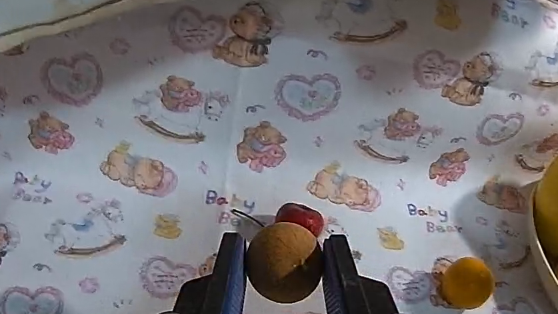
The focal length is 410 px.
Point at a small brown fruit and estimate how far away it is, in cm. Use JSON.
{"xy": [283, 259], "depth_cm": 11.1}
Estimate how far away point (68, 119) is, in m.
0.216
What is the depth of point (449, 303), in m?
0.195
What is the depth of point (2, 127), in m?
0.208
